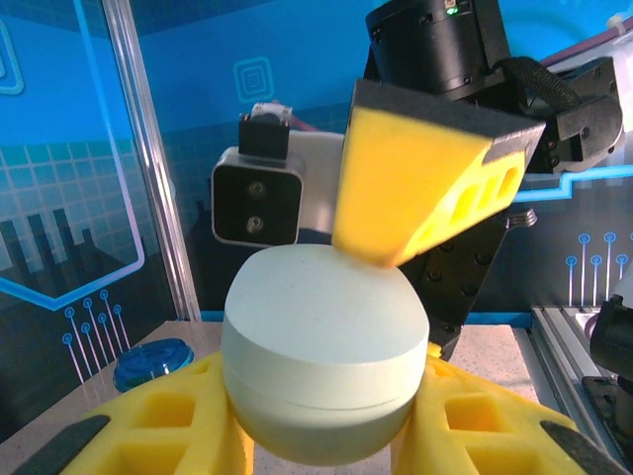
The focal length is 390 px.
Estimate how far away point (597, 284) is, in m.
0.650
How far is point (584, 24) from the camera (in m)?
0.564
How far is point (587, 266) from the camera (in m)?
0.647
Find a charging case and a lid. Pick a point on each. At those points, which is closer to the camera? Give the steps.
Charging case: pixel (326, 329), depth ≈ 6.9 cm
Lid: pixel (148, 361), depth ≈ 49.1 cm
Comparison: 6.9 < 49.1
Closer: charging case
